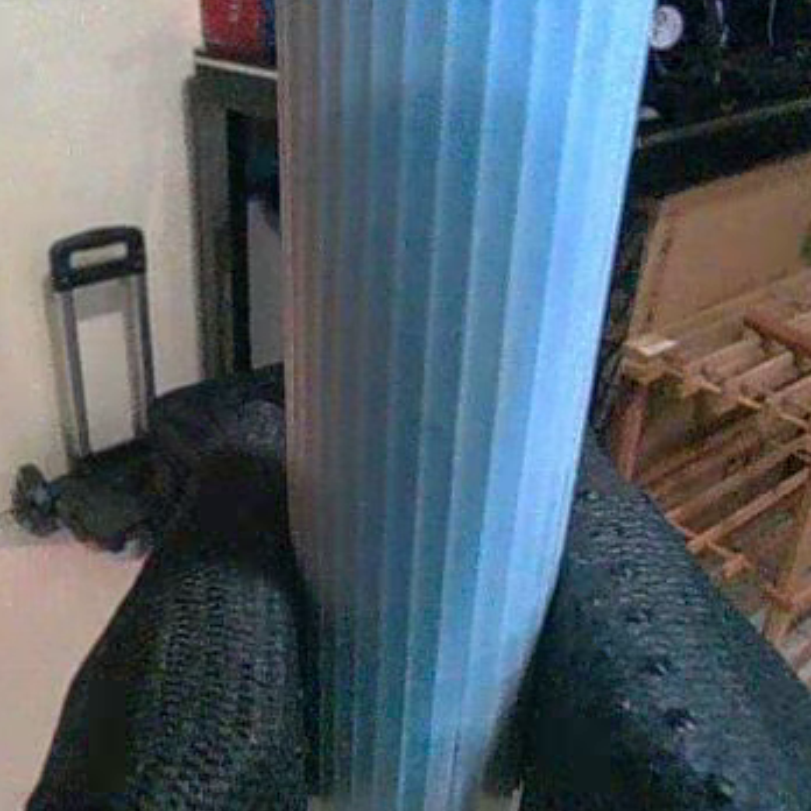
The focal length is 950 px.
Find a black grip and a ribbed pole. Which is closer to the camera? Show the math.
Black grip: pixel (66, 252), depth: about 132.0 cm
Ribbed pole: pixel (443, 306), depth: about 5.8 cm
Compare the depths: 5.8 < 132.0
Closer: ribbed pole
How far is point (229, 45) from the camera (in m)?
1.322
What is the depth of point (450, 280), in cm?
5.7
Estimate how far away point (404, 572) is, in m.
0.066
